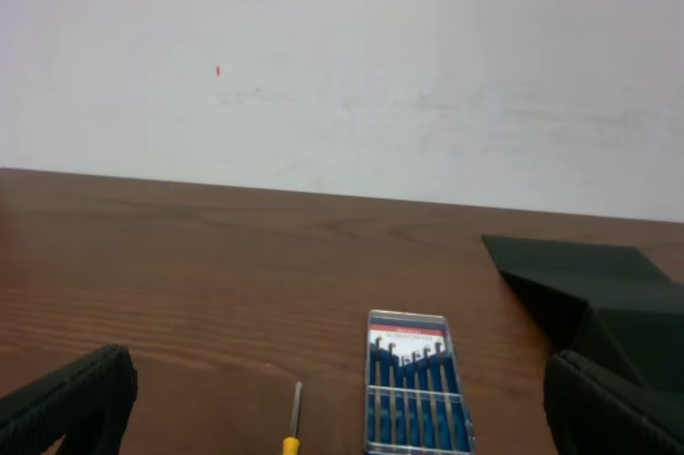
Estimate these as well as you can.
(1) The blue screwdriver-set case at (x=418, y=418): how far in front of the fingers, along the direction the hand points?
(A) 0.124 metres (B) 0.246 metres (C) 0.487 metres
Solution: (A) 0.124 metres
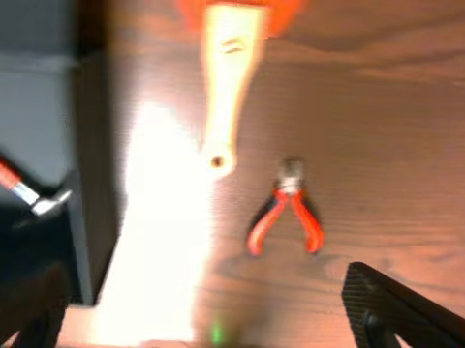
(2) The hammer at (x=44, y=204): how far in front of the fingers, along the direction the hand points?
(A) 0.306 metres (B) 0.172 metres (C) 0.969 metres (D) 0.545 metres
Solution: (B) 0.172 metres
